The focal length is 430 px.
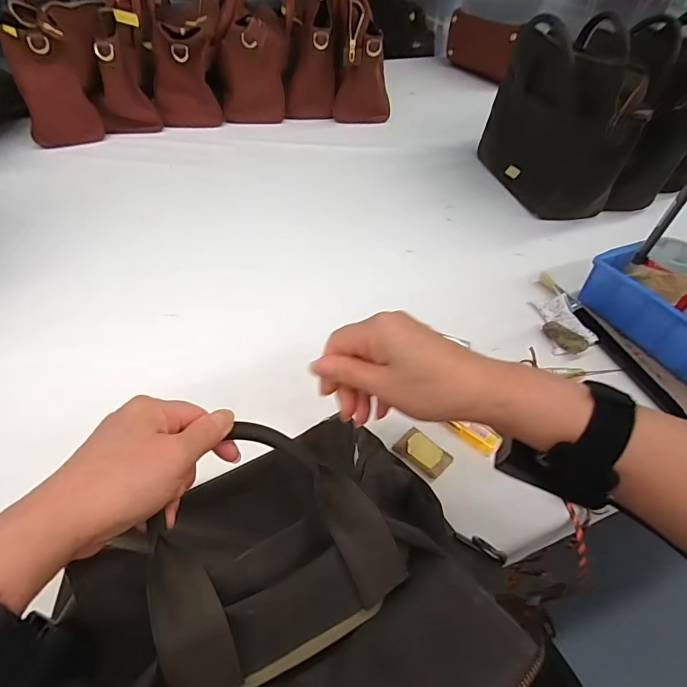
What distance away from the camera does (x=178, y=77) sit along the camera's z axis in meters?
0.785

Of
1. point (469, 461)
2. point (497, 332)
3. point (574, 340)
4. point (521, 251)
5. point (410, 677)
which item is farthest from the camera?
point (521, 251)

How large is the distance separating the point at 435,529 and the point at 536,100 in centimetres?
67.1

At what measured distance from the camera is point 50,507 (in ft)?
0.609

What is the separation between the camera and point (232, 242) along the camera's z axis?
2.595 ft

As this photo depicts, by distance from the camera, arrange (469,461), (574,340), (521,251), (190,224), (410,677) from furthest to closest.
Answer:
(190,224) > (521,251) > (574,340) > (469,461) > (410,677)

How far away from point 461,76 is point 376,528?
1303mm

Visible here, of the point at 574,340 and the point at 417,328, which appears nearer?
the point at 417,328

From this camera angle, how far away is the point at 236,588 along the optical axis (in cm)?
23.1

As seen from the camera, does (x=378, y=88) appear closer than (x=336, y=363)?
No

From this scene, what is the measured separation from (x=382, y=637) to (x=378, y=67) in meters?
0.919

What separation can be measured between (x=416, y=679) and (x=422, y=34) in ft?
9.066

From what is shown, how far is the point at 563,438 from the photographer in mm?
241

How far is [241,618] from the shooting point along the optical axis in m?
0.225

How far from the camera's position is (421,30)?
2280 mm

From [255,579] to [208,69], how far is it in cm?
90.9

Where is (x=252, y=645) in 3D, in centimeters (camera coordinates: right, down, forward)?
(-5.0, 16.7, 22.9)

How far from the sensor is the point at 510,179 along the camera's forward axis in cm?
76.1

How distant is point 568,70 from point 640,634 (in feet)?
2.375

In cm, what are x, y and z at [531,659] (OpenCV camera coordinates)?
(10.6, 17.9, 23.9)

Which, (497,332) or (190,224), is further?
(190,224)

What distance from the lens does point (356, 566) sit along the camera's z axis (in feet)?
0.822

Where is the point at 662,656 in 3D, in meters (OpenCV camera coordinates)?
(0.354, 0.349, 0.474)
